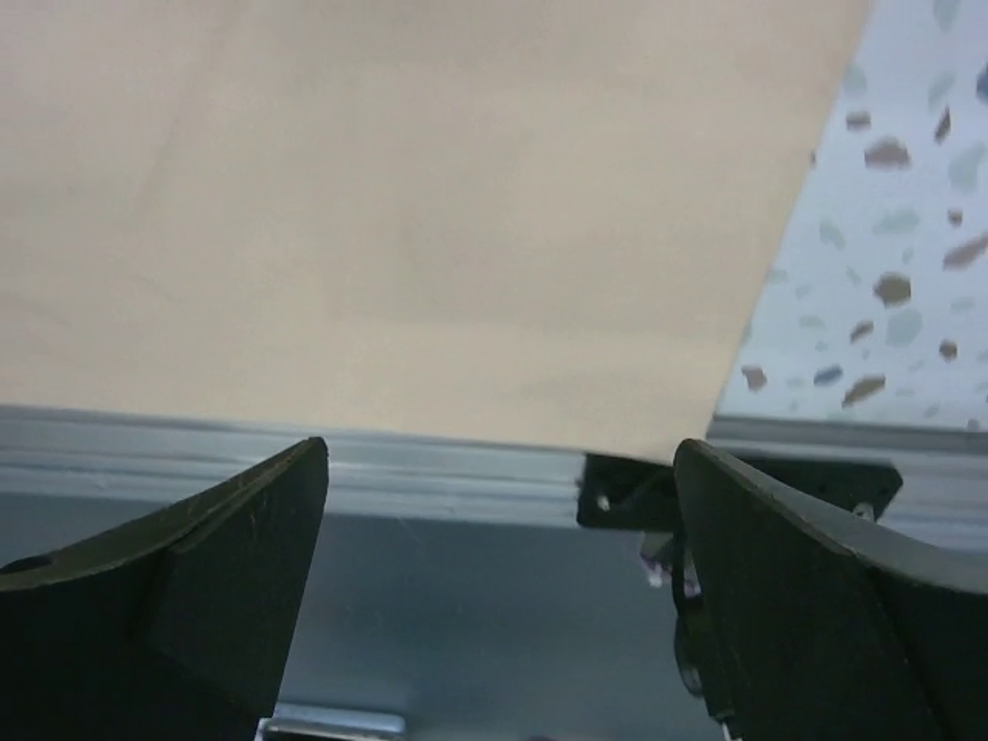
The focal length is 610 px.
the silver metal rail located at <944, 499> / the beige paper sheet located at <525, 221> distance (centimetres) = 34.4
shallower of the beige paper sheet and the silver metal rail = beige paper sheet
